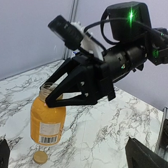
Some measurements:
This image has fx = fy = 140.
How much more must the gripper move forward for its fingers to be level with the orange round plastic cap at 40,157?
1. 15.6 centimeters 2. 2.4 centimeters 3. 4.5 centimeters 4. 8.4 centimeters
1.
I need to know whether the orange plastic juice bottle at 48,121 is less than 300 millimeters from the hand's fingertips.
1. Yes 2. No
1.
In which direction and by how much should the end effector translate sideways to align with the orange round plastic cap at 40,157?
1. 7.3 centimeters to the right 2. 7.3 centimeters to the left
2.
